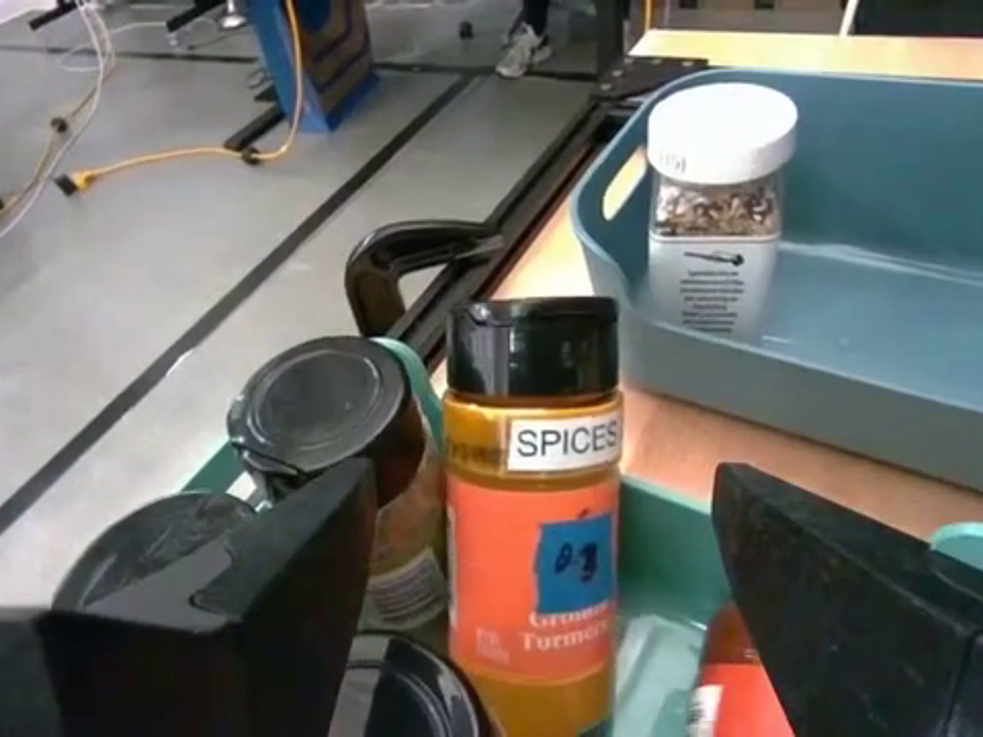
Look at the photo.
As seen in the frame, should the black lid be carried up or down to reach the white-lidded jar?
Up.
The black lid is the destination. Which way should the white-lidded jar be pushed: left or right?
Left.
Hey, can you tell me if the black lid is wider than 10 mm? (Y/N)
Y.
